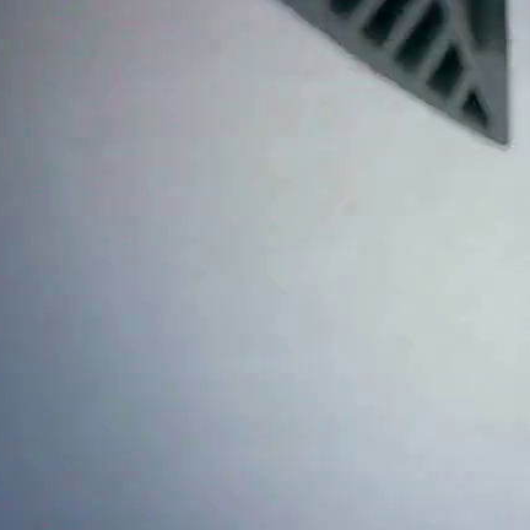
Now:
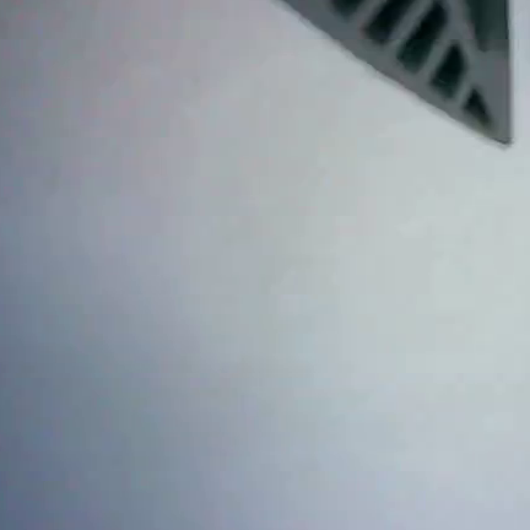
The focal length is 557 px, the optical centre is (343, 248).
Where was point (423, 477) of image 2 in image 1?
[318, 465]
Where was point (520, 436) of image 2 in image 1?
[410, 410]
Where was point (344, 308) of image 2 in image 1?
[226, 307]
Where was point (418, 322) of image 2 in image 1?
[304, 311]
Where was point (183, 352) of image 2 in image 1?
[56, 374]
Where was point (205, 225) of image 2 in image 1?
[72, 238]
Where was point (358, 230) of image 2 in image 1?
[237, 226]
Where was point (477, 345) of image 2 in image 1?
[363, 327]
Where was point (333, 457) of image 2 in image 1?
[224, 459]
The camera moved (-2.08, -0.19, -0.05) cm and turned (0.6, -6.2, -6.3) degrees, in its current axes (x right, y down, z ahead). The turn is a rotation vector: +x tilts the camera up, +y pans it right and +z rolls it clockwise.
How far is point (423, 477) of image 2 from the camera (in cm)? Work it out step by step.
In image 1: (318, 465)
Lens distortion: small
Without the rotation = (318, 465) rotated by (-0.6, 6.2, 6.3) degrees = (354, 471)
Parallax in x = 354 - 423 = -69 px
Pixels from centre = 354 - 343 = 11 px
Depth = (focal length * move right - pixels from centre * move ahead) / parallax = (557 * (-2.08) - 11 * (-0.05)) / (-69) = (-1158.56 - (-0.55)) / (-69) = -1158.01 / (-69) = 16.8 cm
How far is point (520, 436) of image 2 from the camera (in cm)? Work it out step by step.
In image 1: (410, 410)
Lens distortion: small
Without the rotation = (410, 410) rotated by (-0.6, 6.2, 6.3) degrees = (453, 429)
Parallax in x = 453 - 520 = -67 px
Pixels from centre = 453 - 343 = 110 px
Depth = (focal length * move right - pixels from centre * move ahead) / parallax = (557 * (-2.08) - 110 * (-0.05)) / (-67) = (-1158.56 - (-5.5)) / (-67) = -1153.06 / (-67) = 17.2 cm
